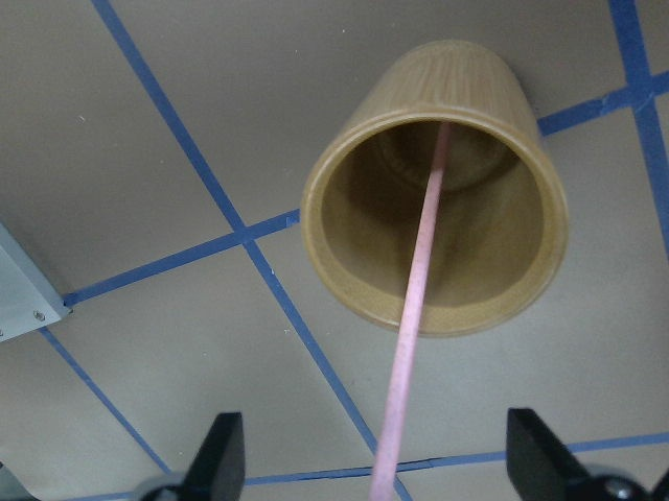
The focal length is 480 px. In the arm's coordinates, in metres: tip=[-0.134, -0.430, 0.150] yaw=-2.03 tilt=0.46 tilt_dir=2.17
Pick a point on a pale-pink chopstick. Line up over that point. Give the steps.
Pale-pink chopstick: pixel (402, 365)
Spot straight below the gripper: (415, 231)
Gap right in the picture ≈ 0.008 m (as if seen from straight overhead; perspective puts the point's pixel left of the landing spot)
Gap up in the picture ≈ 0.022 m (as if seen from straight overhead; perspective puts the point's pixel below the landing spot)
Picture right, in the arm's axes = (cos(yaw), sin(yaw)) = (cos(-2.03), sin(-2.03)) = (-0.443, -0.896)
Picture up, in the arm's axes = (-sin(yaw), cos(yaw)) = (0.896, -0.443)
Move = gap right × picture right + gap up × picture up = 0.008 × (-0.443, -0.896) + 0.022 × (0.896, -0.443) = (0.016, -0.017) m
New position = tip + move = (-0.134, -0.430) + (0.016, -0.017) = (-0.118, -0.447) m
Length of the move = √(0.016² + (-0.017)²) = 0.023 m
Already lined up (within 0.02 m)? 0.023 ≥ 0.02, so no
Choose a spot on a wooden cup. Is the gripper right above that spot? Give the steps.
Wooden cup: pixel (500, 239)
Spot straight below the gripper: (415, 231)
Gap right in the picture ≈ 0.039 m
Gap up in the picture ≈ 0.041 m
Picture right, in the arm's axes = (cos(yaw), sin(yaw)) = (cos(-2.03), sin(-2.03)) = (-0.443, -0.896)
Picture up, in the arm's axes = (-sin(yaw), cos(yaw)) = (0.896, -0.443)
Move = gap right × picture right + gap up × picture up = 0.039 × (-0.443, -0.896) + 0.041 × (0.896, -0.443) = (0.019, -0.053) m
New position = tip + move = (-0.134, -0.430) + (0.019, -0.053) = (-0.115, -0.483) m
Length of the move = √(0.019² + (-0.053)²) = 0.056 m
Lined up (within 0.02 m)? 0.056 ≥ 0.02, so no
